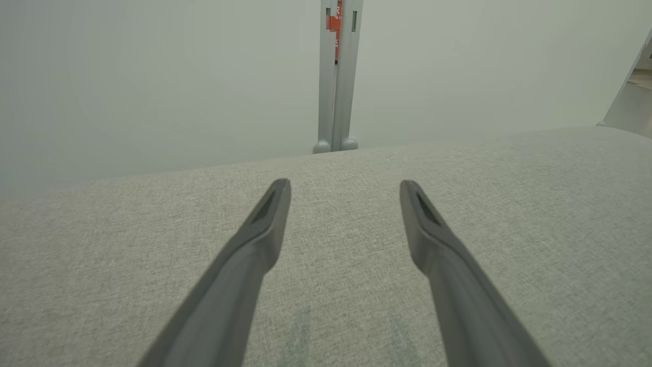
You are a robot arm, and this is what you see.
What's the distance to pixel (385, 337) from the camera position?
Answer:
5in
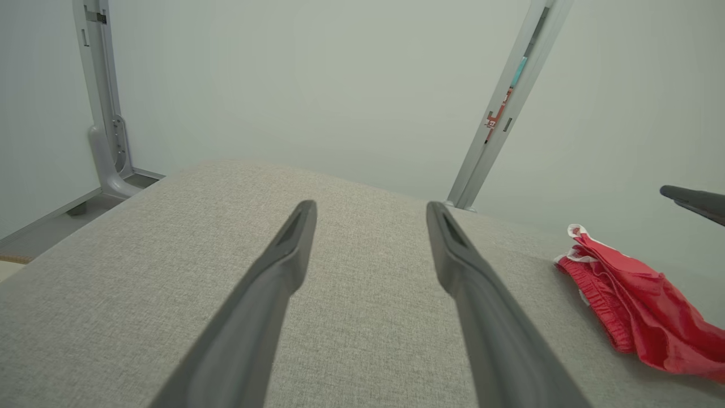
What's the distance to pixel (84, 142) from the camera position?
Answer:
26in
